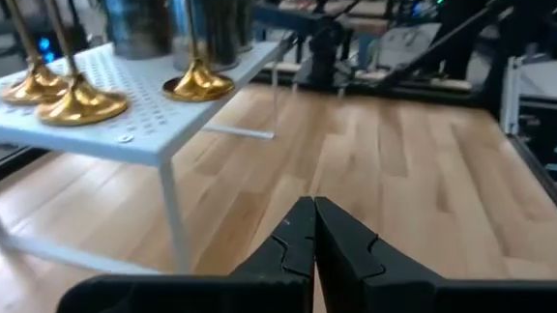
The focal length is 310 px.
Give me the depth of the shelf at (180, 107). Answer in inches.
Approx. 11.1 inches
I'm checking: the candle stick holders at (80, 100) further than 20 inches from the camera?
No
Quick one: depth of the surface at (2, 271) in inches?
Approx. 12.3 inches
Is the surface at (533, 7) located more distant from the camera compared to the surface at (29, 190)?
Yes
